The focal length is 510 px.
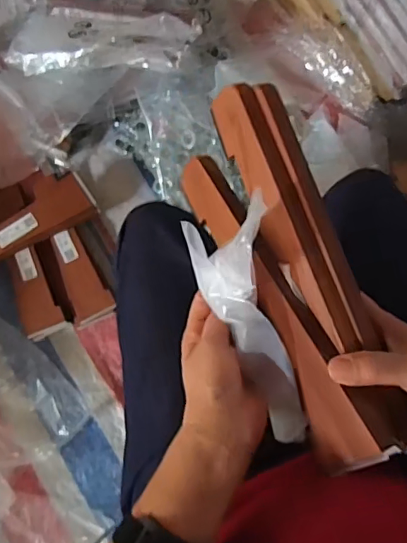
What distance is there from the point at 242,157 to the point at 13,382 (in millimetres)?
707

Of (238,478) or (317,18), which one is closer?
(238,478)

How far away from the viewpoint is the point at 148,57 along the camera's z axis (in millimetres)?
928

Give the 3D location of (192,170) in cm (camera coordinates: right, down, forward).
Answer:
(-1.0, -9.7, 48.8)

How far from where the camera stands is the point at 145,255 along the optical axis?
585 mm

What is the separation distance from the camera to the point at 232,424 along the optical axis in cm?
38.4

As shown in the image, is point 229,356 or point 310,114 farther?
point 310,114

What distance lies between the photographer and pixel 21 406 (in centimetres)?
97.1

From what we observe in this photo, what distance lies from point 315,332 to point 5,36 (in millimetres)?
971

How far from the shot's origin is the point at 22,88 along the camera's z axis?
987 mm

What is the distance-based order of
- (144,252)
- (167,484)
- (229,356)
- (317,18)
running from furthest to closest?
(317,18) → (144,252) → (229,356) → (167,484)

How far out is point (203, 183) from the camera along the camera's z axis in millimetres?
483

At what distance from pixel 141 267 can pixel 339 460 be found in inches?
11.54

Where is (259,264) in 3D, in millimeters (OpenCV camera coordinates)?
(47, -6, 426)

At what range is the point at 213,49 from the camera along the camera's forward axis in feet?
3.41

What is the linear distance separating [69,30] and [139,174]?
0.971ft

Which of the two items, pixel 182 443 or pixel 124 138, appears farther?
pixel 124 138

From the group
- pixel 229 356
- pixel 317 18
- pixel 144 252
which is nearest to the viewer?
pixel 229 356

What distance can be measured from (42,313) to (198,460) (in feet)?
2.25

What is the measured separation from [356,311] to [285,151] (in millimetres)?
136

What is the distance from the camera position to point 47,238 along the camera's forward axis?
983 mm

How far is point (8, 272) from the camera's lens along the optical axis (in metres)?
0.99

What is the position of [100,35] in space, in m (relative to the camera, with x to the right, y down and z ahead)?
(-0.180, -0.415, 0.886)
